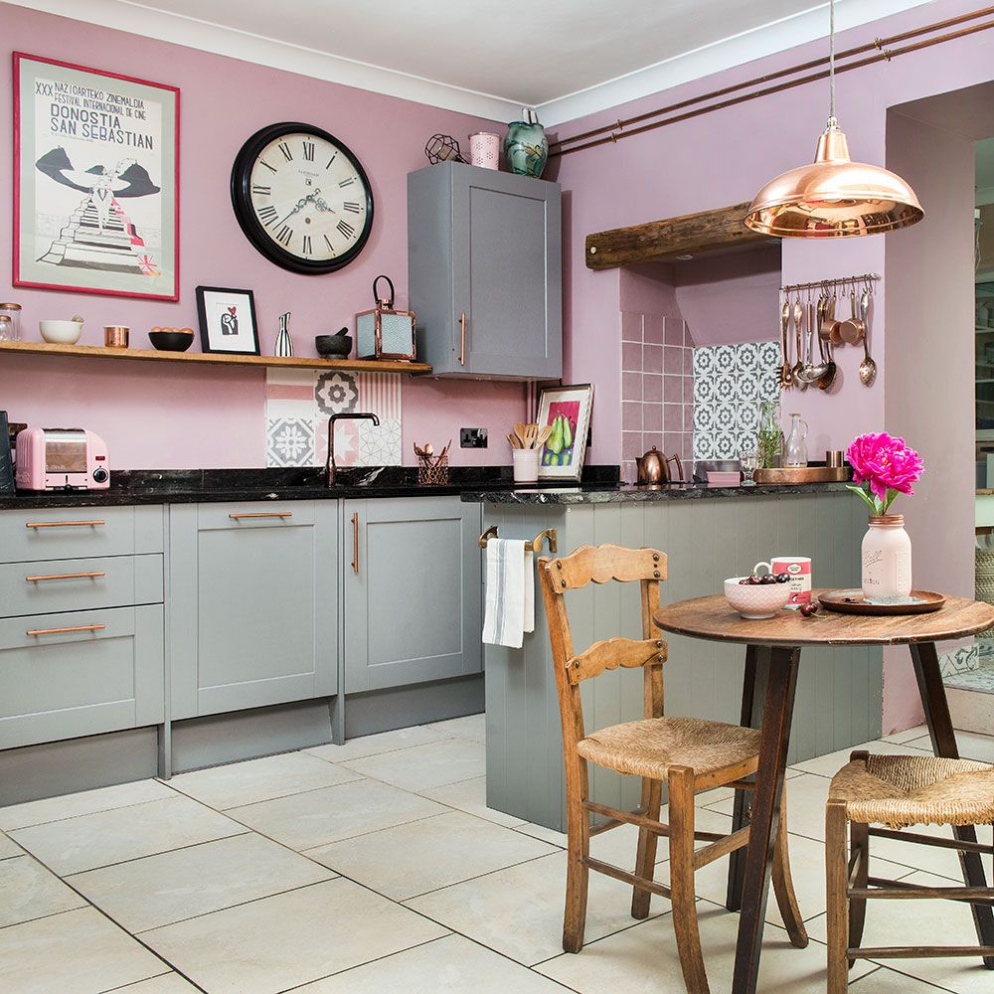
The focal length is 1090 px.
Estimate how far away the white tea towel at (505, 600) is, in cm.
308.4
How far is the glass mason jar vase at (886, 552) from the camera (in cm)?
239.6
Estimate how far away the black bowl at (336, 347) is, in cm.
459.8
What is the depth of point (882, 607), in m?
2.268
